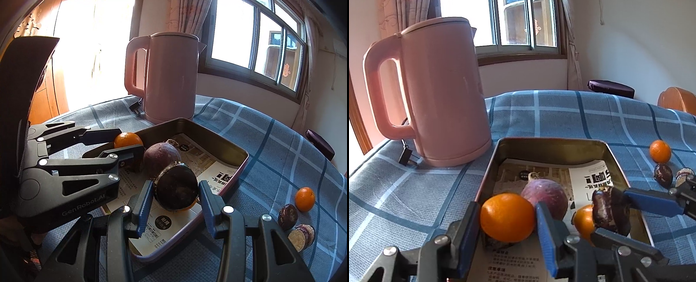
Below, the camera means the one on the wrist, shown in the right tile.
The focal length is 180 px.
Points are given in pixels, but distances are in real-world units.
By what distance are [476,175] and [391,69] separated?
2.682 feet

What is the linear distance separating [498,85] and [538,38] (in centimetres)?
98.8

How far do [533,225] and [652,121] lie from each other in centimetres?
43.0

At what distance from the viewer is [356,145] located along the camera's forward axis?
2.020 feet

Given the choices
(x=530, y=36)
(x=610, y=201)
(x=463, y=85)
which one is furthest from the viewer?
(x=530, y=36)

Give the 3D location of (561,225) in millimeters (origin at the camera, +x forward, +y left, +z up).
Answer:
(88, -23, -46)

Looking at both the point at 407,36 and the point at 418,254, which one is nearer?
the point at 418,254

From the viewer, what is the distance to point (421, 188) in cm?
21.4

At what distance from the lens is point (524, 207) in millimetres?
111

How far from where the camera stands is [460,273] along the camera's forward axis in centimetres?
5.6

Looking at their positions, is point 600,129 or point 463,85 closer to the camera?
point 463,85

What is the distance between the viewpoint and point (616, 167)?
7.16 inches

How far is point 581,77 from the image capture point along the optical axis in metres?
2.439

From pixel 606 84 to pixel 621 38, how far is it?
0.861 m

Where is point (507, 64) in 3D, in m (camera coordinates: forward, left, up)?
(1.359, 0.112, 0.636)

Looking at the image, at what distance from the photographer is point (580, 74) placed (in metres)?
2.268

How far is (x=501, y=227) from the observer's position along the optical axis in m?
0.101

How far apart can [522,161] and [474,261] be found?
0.156m

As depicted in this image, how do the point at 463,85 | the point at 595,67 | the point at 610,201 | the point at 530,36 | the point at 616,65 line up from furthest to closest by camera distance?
the point at 595,67 → the point at 616,65 → the point at 530,36 → the point at 463,85 → the point at 610,201

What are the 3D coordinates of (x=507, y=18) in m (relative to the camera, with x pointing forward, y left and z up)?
(1.342, 0.110, 1.145)

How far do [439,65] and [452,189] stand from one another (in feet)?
0.564

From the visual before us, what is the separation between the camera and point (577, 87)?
2.302 meters

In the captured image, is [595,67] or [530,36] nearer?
[530,36]
